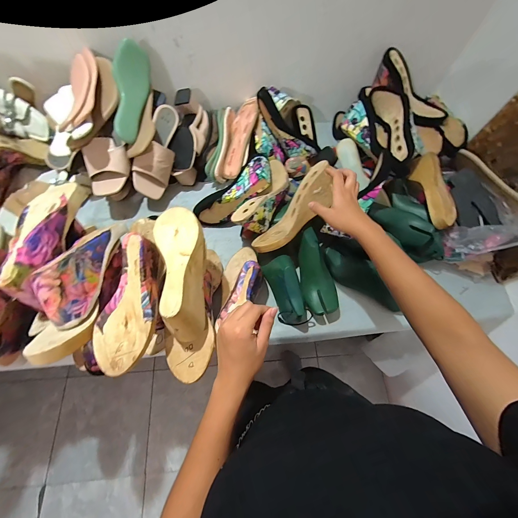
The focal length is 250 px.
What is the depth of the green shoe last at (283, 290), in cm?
55.3
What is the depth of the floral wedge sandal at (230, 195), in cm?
62.5
